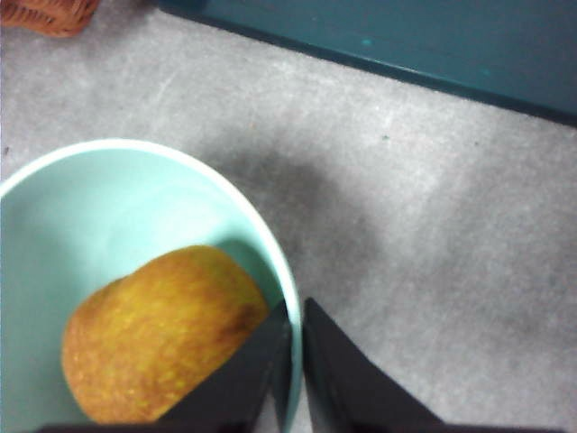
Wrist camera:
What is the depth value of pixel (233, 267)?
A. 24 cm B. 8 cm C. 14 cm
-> C
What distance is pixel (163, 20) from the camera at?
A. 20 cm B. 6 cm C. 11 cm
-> A
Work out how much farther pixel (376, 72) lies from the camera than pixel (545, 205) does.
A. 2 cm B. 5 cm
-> A
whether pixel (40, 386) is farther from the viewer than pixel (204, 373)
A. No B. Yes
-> B
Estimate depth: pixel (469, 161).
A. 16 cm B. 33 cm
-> A
